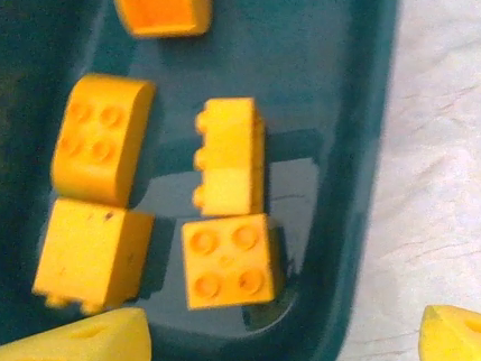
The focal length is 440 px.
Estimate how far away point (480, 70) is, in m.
0.21
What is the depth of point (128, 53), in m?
0.23
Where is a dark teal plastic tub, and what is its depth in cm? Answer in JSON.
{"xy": [299, 39], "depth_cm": 21.7}
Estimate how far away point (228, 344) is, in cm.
19.3
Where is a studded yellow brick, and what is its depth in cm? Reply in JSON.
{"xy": [100, 137], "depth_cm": 19.3}
